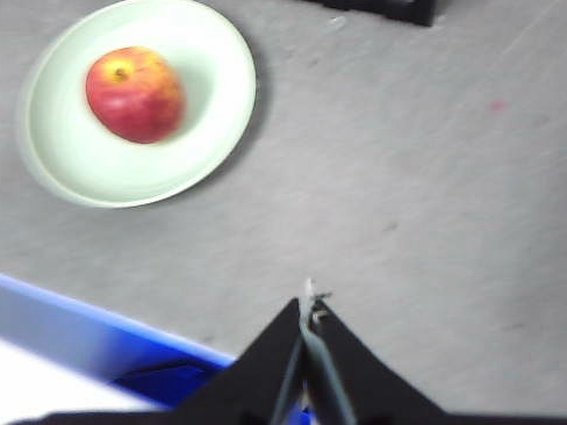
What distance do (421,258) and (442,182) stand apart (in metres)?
0.064

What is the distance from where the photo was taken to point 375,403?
8.1 centimetres

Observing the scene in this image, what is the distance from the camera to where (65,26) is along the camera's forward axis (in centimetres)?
51.3

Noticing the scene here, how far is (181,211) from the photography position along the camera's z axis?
43.5cm

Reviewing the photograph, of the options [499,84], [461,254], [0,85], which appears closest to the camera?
[461,254]

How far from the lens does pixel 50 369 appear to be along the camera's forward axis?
40.9cm

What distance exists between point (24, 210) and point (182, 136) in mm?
146

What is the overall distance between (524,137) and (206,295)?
28.0 centimetres

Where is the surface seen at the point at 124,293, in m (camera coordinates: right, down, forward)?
(-0.124, 0.063, 0.419)

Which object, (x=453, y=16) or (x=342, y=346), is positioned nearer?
(x=342, y=346)

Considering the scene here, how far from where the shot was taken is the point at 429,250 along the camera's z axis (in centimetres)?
39.2

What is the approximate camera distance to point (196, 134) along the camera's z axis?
452mm

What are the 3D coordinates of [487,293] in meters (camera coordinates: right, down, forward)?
(0.148, 0.059, 0.376)

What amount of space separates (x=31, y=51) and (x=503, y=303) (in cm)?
47.2

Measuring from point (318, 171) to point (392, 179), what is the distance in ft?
0.196

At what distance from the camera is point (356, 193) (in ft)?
1.365

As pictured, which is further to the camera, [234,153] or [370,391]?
[234,153]

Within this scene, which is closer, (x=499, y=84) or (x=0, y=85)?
(x=499, y=84)

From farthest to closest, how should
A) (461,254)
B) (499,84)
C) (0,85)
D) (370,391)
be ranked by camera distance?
(0,85)
(499,84)
(461,254)
(370,391)

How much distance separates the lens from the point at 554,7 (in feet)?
1.443

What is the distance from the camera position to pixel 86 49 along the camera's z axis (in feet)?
1.588

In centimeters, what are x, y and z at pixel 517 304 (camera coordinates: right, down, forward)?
(16.8, 6.6, 37.0)

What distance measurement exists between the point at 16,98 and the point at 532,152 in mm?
452
